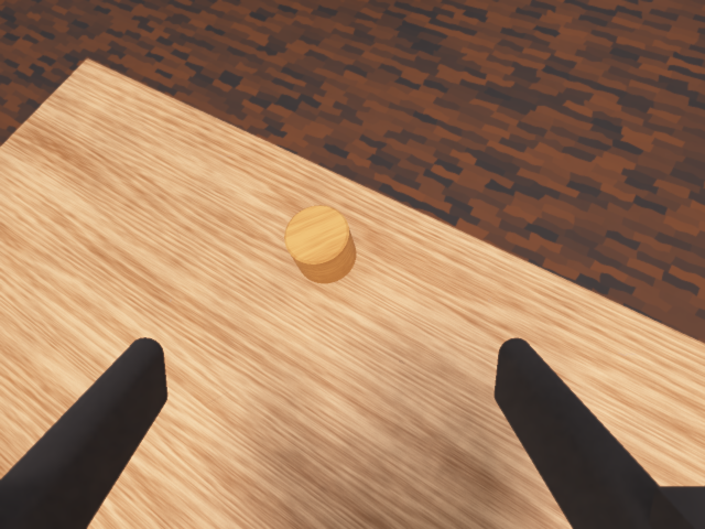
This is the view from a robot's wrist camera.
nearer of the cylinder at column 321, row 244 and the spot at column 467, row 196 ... cylinder at column 321, row 244
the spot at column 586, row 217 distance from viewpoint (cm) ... 111.1
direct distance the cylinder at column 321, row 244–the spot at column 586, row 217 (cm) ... 101.8
